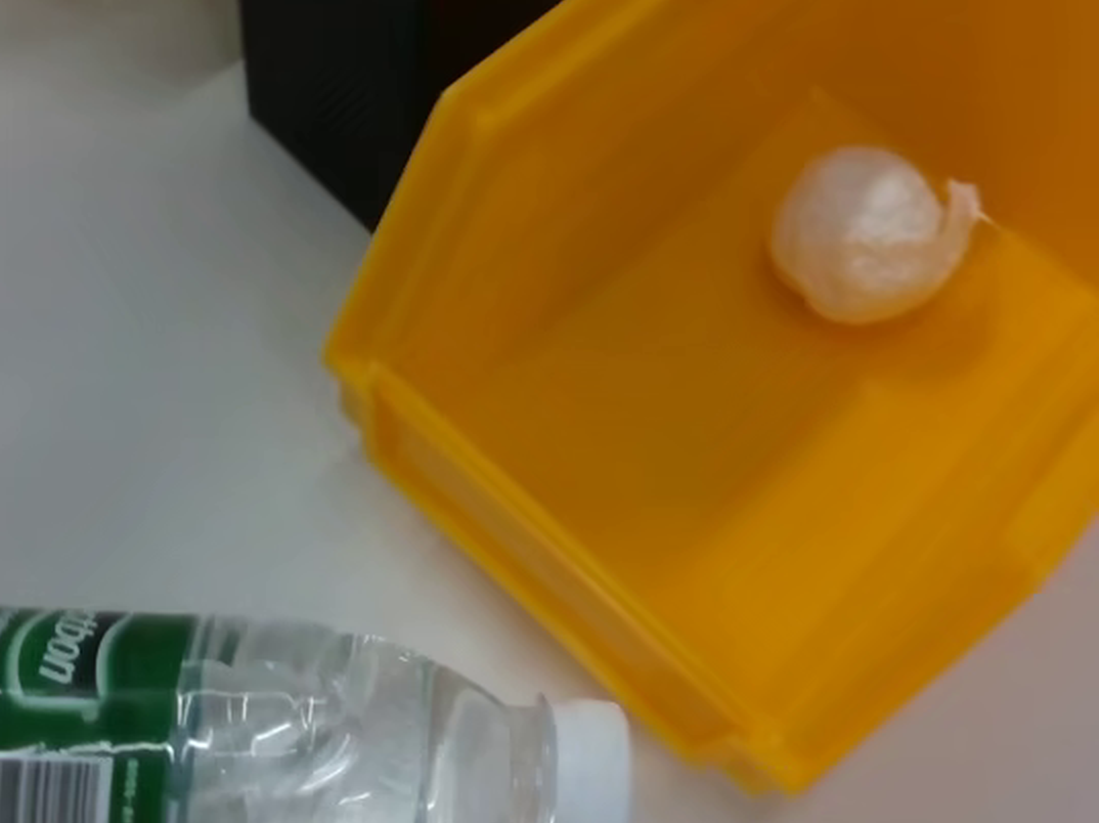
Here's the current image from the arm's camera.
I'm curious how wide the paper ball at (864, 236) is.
5.0 cm
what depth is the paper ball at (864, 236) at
33.6 cm
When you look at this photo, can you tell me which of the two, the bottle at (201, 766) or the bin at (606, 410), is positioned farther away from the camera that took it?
the bin
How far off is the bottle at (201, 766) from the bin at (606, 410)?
15.4 cm
